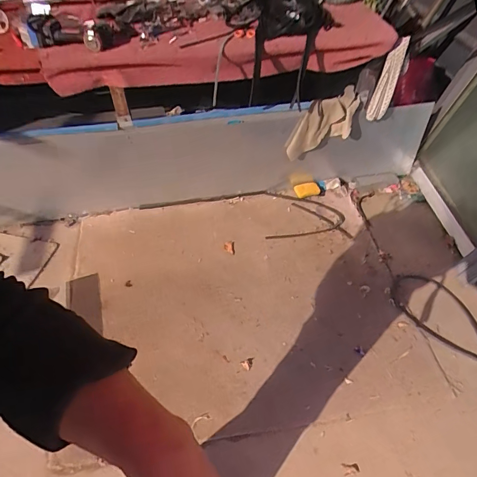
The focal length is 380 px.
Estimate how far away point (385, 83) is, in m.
1.347
